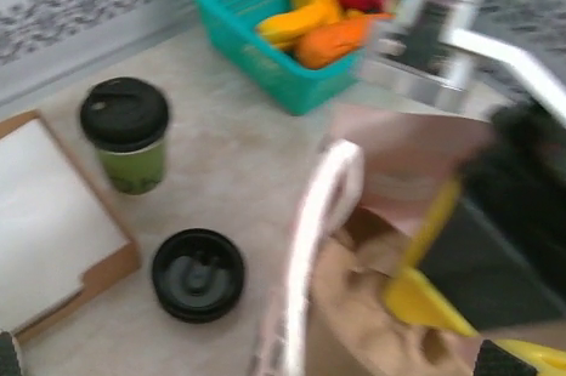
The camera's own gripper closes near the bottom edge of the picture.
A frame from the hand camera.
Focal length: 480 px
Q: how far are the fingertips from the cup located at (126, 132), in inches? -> Roughly 14.3 in.
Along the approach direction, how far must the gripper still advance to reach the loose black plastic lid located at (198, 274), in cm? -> Roughly 30.8 cm.
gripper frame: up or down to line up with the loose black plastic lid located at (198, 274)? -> Down.
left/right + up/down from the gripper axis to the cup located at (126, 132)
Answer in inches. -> Left by 4.2 in and down by 2.9 in.
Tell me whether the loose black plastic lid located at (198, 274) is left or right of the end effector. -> Left.
